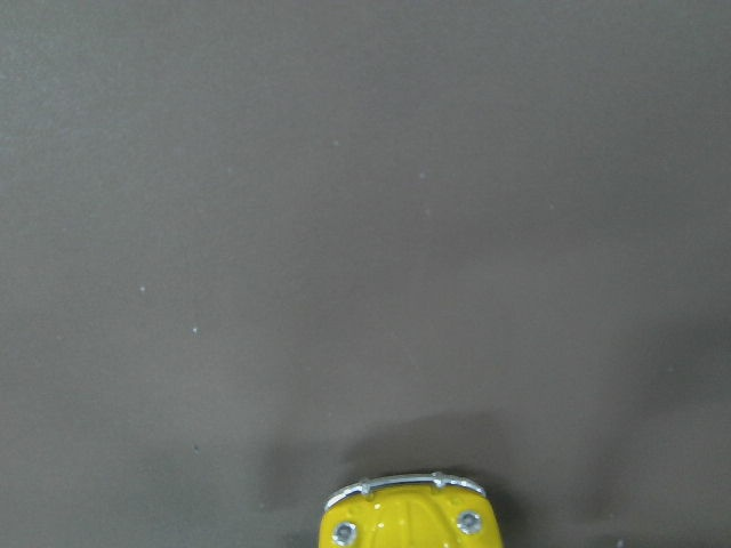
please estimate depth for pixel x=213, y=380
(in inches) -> It's 5.9 inches away.
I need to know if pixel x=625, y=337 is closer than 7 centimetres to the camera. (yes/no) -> no
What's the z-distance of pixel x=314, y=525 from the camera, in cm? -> Roughly 15.6 centimetres.
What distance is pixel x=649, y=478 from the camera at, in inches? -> 6.0 inches or so.
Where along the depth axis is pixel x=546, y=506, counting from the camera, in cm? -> I'd estimate 15.4 centimetres.
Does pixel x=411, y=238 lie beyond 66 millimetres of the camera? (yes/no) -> yes
